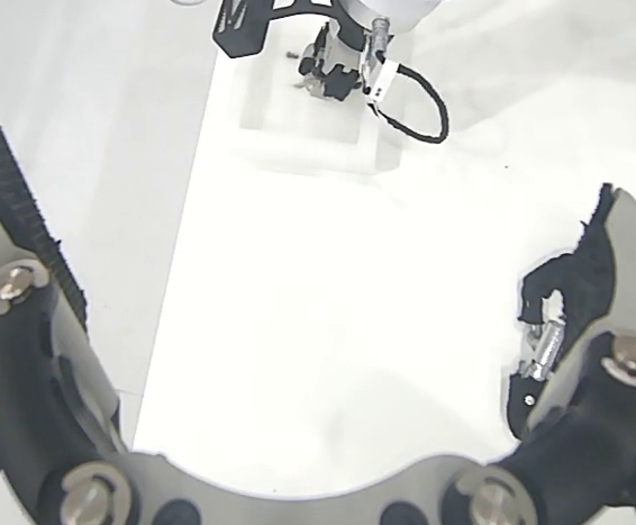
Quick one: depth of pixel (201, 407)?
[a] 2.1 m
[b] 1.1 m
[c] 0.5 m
[c]
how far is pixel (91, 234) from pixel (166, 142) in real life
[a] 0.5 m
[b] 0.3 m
[b]
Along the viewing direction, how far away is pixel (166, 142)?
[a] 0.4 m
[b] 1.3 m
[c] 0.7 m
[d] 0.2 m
[b]
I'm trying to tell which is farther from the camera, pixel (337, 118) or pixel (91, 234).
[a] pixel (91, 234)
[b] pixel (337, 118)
[a]
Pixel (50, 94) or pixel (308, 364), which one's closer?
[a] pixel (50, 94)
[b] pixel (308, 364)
[b]
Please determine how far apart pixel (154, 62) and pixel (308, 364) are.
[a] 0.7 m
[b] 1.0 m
[b]
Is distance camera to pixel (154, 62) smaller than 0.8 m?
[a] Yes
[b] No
[b]
